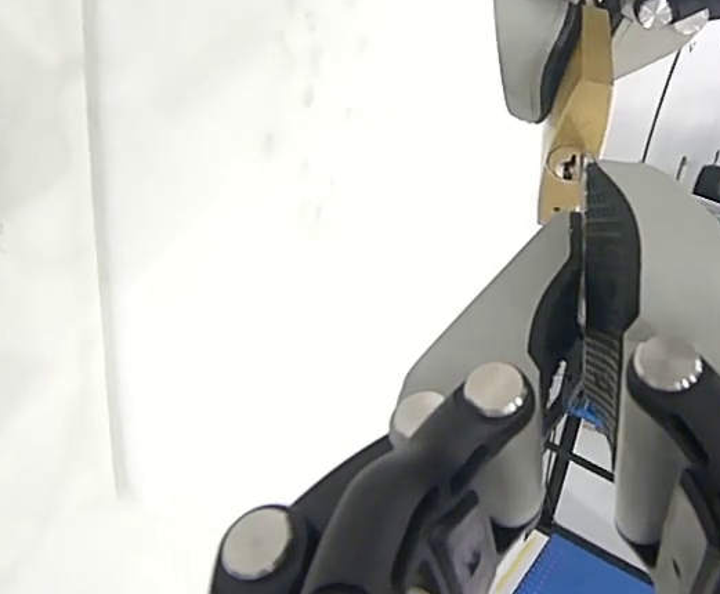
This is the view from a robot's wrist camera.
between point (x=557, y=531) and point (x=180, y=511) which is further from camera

point (x=557, y=531)

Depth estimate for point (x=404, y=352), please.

412 mm

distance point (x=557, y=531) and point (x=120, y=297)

3867 mm

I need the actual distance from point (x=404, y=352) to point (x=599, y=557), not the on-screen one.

3703 mm

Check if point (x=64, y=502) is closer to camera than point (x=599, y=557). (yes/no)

yes

